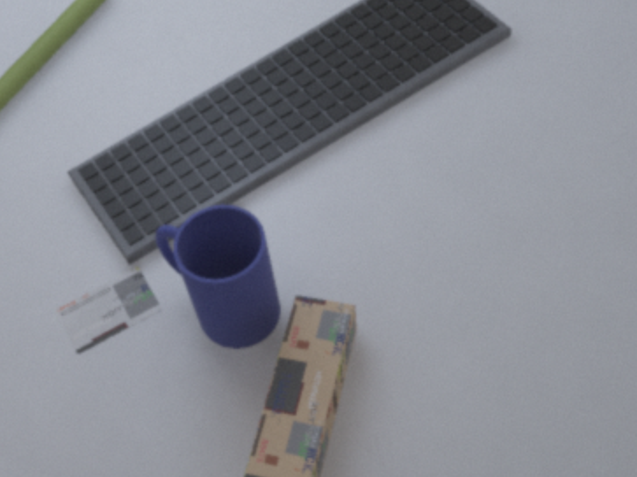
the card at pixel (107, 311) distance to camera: 81.1 cm
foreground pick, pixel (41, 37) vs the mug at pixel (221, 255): the mug at pixel (221, 255)
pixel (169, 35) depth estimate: 99.9 cm
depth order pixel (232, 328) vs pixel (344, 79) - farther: pixel (344, 79)
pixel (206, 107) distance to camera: 91.4 cm
